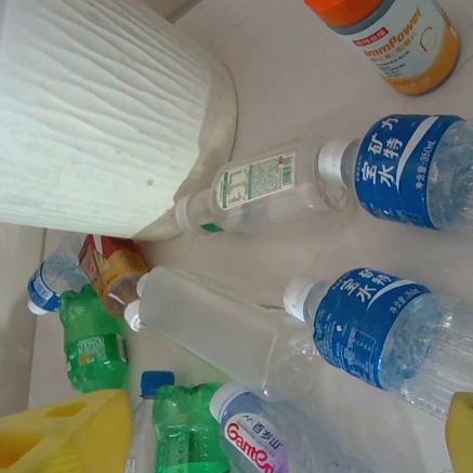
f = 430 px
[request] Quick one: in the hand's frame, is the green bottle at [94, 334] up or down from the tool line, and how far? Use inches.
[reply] Go 8.2 inches down.
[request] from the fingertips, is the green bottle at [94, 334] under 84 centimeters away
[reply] yes
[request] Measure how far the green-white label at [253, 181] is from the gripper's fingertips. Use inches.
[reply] I estimate 9.1 inches.
